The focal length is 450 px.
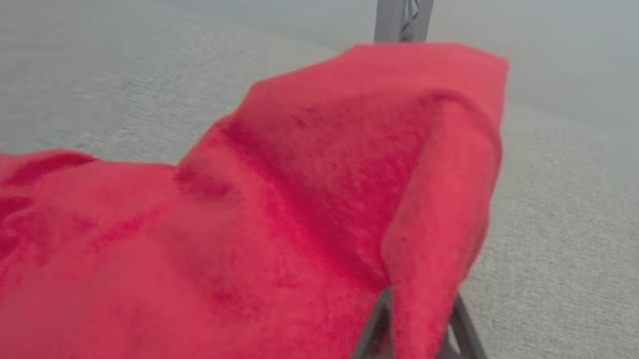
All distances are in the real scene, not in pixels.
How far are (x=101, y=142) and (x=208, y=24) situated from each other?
16.5 centimetres

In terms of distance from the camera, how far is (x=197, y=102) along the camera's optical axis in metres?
0.30

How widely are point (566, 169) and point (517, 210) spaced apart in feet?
0.23

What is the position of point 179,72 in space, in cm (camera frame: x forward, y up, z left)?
(32.2, 6.6, 8.5)

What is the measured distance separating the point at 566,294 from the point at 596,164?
0.14 m

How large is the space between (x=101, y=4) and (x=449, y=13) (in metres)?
0.39

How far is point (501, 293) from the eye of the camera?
19.9 cm

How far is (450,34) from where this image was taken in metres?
0.60

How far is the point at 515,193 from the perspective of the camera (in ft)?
0.84

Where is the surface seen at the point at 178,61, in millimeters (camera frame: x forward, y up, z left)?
(334, 75, 89)

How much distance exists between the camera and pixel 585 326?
7.37 inches

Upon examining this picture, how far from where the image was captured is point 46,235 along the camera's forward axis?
17.0 centimetres

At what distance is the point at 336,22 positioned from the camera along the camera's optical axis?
656mm

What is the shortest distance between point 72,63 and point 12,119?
0.203 ft

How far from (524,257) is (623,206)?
99mm

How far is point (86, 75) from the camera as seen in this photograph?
0.31 metres

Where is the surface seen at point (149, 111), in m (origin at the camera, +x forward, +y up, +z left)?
(0.285, 0.036, 0.093)

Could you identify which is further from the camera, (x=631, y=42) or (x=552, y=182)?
(x=631, y=42)

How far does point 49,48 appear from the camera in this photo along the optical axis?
332 millimetres
